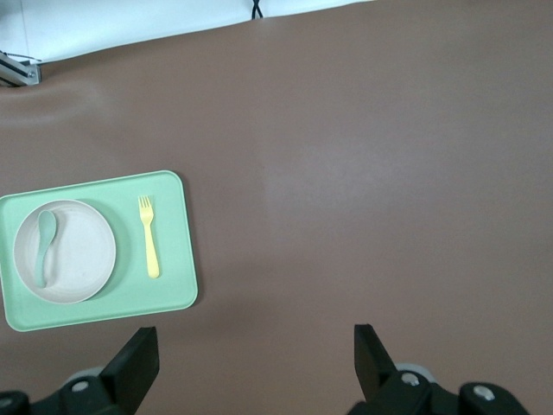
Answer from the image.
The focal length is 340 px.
- the plate at (x=79, y=259) span across (m): 0.195
- the tray depth from viewpoint (m): 0.640
- spatial distance the tray at (x=131, y=293) to the plate at (x=79, y=259) (m): 0.121
